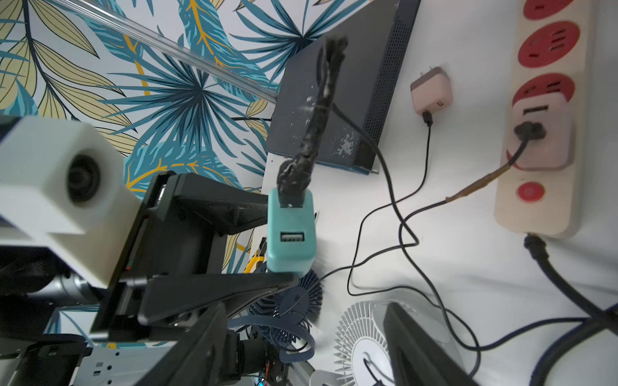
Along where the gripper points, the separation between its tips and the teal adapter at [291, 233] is 0.030 meters.
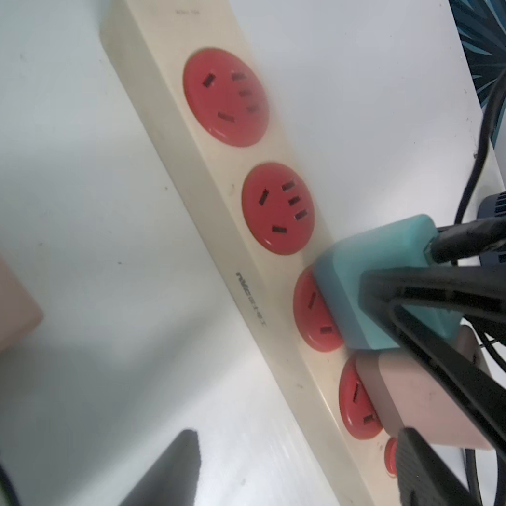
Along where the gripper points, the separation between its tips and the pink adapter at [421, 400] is 0.026 meters.
